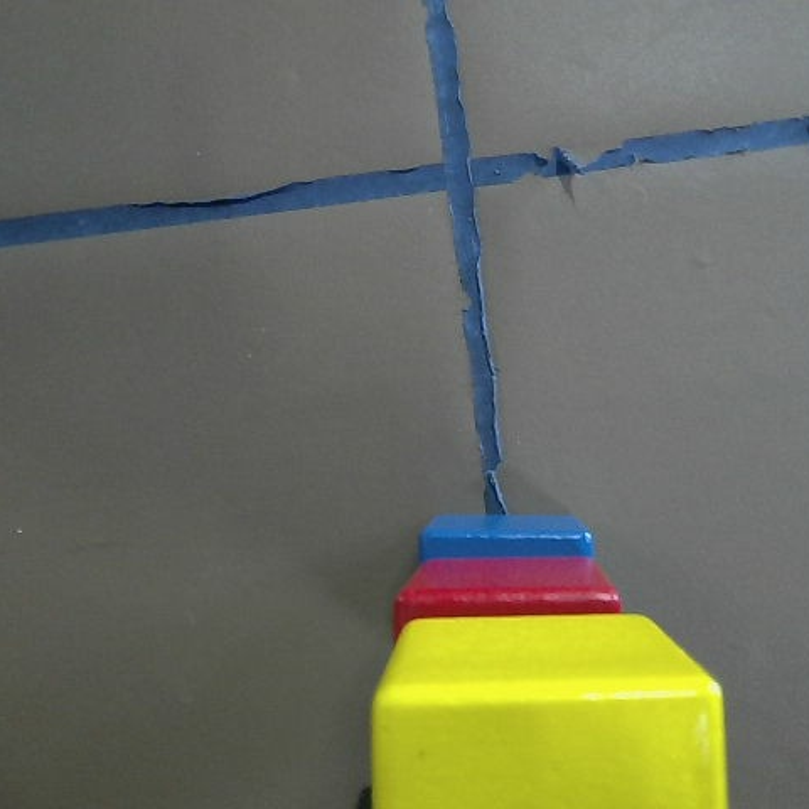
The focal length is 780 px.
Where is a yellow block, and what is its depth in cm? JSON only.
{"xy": [560, 712], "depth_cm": 12.5}
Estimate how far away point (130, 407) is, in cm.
27.4
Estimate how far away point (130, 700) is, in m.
0.27
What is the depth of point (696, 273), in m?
0.27
